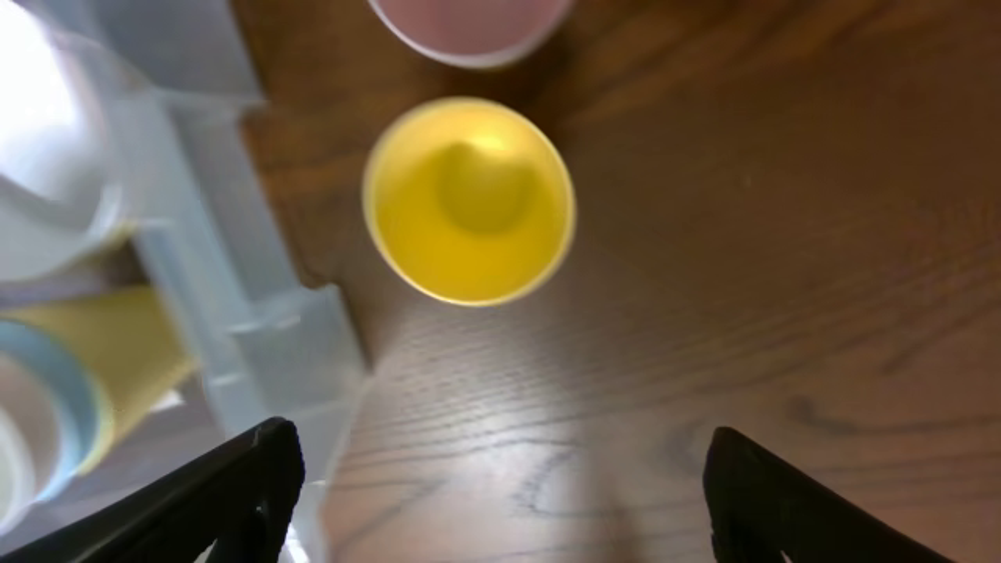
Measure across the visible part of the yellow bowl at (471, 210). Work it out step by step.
Real size ≈ 7.5 cm
Edge pixels: (469, 99), (469, 305)
Size in the image = 305 − 99 = 206 px
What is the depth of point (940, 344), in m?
0.274
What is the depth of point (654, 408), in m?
0.292
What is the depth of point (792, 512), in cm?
6.5
